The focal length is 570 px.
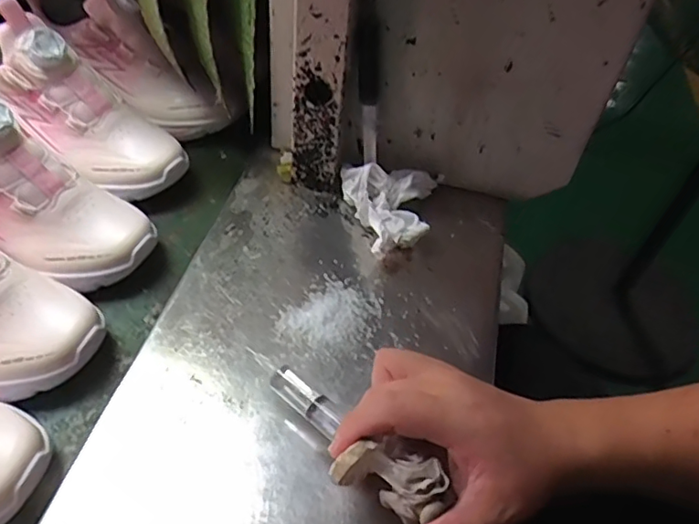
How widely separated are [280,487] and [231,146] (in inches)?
13.91

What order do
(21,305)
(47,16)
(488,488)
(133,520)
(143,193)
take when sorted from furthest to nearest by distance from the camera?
(47,16)
(143,193)
(21,305)
(133,520)
(488,488)

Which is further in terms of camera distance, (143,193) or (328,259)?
(143,193)

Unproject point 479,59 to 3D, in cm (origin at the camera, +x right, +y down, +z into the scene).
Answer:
(9.7, -15.1, 42.6)

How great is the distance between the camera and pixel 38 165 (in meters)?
0.423

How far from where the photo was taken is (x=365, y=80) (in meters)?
0.450

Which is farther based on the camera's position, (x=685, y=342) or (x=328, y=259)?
(x=685, y=342)

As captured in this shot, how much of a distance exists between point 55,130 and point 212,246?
0.185m

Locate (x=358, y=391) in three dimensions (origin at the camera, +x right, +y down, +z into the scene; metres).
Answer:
(0.006, 0.085, 0.376)

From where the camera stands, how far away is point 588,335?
1.676 m

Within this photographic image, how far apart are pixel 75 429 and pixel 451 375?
0.813 feet

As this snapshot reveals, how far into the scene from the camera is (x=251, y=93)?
0.500 metres

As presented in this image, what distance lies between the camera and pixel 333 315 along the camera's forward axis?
1.355 feet

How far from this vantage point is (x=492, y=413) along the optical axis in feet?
0.978

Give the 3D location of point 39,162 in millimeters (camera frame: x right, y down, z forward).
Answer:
(-230, -74, 424)

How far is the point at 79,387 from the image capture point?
0.395 m

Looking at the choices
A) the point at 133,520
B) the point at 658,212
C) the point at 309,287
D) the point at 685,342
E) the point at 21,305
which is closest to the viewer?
the point at 133,520

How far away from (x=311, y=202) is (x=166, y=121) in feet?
0.613

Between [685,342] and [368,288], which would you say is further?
[685,342]

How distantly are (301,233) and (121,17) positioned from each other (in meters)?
0.273

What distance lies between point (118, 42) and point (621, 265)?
130.2cm

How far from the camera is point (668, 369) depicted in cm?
174.1

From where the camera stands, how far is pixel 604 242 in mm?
1323
